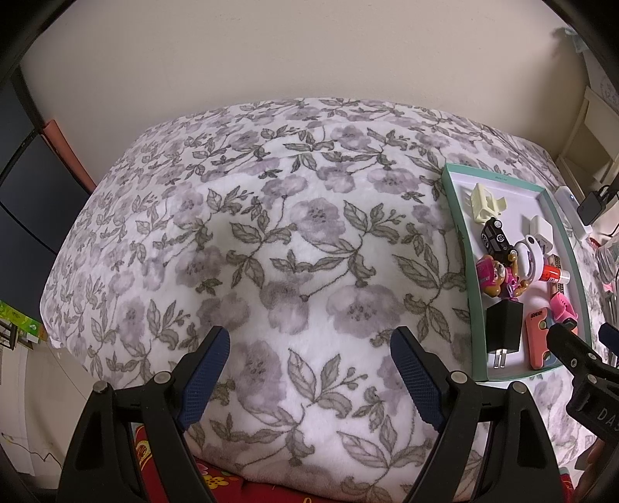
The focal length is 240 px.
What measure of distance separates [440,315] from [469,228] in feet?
0.43

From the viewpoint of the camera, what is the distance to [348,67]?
393mm

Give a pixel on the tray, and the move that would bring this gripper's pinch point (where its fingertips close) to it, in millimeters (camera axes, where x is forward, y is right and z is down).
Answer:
[472, 271], offset (85, 179, -29)

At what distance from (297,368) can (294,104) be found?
1.774 ft

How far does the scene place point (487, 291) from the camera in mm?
203

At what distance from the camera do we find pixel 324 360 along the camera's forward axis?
8.64 inches

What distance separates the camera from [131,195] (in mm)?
404

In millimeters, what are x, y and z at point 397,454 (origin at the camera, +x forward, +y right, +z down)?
(162, 86, 181)

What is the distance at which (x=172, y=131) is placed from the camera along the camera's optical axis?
52.2 cm

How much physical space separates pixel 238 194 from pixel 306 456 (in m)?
0.35

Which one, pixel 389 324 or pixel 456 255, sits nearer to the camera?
pixel 389 324

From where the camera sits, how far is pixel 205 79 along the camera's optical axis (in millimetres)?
461

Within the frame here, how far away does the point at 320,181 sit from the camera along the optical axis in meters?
0.33

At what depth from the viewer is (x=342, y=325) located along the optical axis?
234 mm

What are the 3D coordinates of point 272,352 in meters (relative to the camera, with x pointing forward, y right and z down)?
(0.229, -0.037, 0.088)

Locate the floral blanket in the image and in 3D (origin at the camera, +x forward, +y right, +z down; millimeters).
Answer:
(271,240), at (292, -46, -32)

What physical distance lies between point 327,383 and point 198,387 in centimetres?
16.1

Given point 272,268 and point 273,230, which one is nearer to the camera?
point 272,268

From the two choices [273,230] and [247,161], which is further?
[247,161]
